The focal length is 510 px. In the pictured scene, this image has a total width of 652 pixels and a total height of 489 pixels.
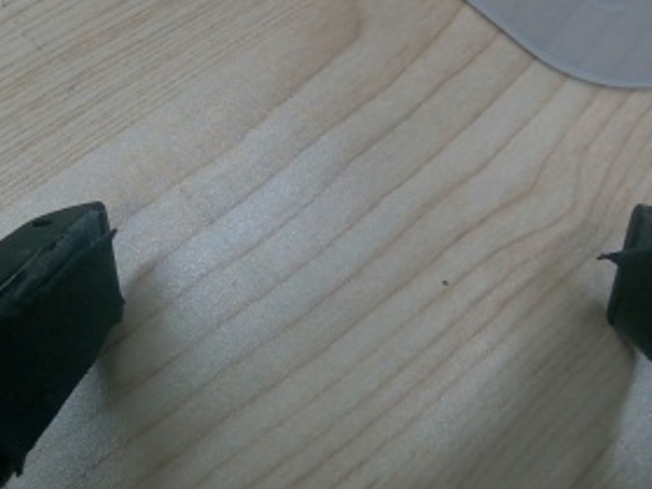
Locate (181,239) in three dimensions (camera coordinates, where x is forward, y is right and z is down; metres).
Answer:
(0.101, -0.029, -0.001)

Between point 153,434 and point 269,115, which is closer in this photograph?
point 153,434

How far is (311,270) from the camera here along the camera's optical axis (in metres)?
0.099

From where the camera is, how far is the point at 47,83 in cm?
11.5

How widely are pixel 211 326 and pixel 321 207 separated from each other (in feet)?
0.105

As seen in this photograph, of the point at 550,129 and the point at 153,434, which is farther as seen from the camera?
the point at 550,129

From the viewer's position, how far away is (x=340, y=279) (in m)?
0.098

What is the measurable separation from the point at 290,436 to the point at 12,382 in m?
0.045

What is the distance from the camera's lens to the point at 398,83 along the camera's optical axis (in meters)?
0.115

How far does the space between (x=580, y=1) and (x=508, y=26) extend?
0.83 inches

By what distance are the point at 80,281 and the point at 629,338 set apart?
9.2 cm

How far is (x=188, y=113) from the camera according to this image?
0.367 feet

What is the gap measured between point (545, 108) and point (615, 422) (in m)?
0.066

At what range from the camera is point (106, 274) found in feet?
0.267

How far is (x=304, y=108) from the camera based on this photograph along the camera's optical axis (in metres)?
0.112

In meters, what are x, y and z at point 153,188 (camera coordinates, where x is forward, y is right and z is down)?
(0.105, -0.036, -0.012)

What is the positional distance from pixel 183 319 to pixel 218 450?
2.4cm

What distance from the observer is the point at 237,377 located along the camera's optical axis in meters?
0.092

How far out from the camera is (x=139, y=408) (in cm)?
9.0

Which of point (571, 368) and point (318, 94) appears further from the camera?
point (318, 94)

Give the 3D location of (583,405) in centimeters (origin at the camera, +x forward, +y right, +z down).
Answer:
(9.0, 4.6, 2.9)
